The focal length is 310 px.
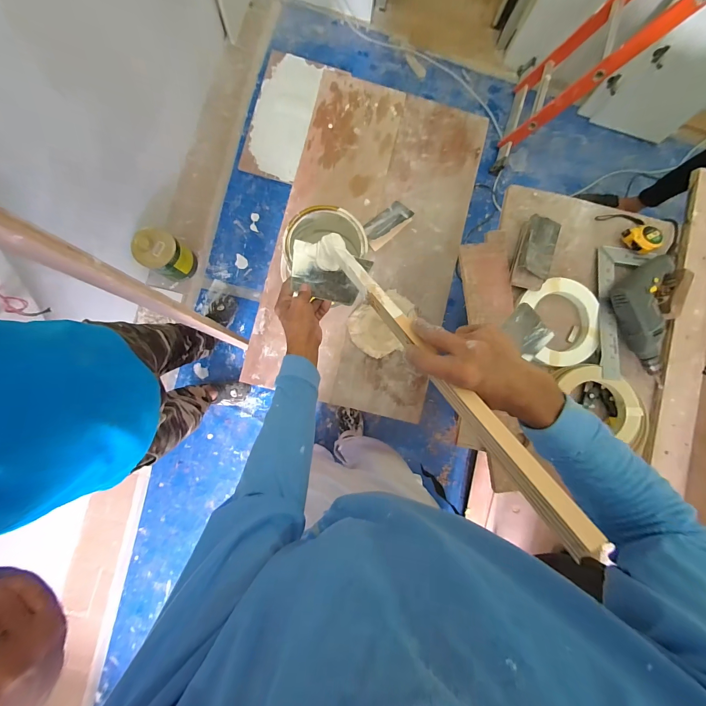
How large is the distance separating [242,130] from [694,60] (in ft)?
6.548

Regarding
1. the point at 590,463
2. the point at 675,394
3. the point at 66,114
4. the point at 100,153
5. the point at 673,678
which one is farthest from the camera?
the point at 100,153

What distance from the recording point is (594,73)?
1143mm

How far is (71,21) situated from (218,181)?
23.79 inches

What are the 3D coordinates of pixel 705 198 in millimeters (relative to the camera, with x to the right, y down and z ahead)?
(830, -363, 732)

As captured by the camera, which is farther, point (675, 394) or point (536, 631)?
point (675, 394)

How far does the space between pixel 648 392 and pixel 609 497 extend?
1.864ft

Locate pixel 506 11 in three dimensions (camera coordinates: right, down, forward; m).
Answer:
(0.757, -1.691, 1.539)

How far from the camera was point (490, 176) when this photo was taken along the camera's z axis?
159.6 cm

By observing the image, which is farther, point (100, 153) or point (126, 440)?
point (100, 153)

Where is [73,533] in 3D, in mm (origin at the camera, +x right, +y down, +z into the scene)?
(-1219, 784, 1358)

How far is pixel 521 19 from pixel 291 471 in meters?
2.210

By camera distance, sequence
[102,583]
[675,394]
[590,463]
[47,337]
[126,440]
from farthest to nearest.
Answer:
1. [102,583]
2. [675,394]
3. [126,440]
4. [47,337]
5. [590,463]

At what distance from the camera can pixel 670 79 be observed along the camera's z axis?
1416 millimetres

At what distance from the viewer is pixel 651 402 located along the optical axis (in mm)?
705

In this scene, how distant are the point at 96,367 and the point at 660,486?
2.578 feet

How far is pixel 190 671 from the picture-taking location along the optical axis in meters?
0.205

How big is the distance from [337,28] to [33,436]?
2.163 meters

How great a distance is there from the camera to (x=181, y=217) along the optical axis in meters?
1.508

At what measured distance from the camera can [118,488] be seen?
133.1 centimetres

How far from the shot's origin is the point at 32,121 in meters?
0.866

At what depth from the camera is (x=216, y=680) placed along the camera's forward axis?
0.198m

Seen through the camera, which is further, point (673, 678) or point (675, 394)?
point (675, 394)
